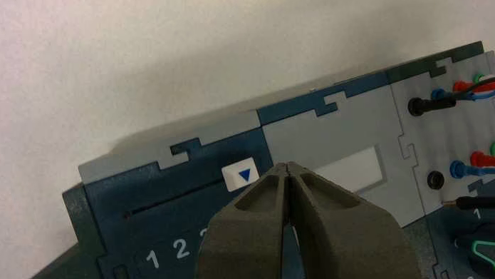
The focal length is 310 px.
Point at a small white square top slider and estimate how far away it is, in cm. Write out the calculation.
Position in the image: (241, 173)
Endpoints: (225, 179), (257, 168)
Span in pixels = √((257 - 225)² + (179 - 168)²) = 34 px
Actual span ≈ 1.8 cm
Depth = focal length × actual span / span in pixels = 310 × 1.8 / 34 = 16.4 cm
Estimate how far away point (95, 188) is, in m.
0.156
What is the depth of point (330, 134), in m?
0.199
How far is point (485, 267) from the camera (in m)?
0.222
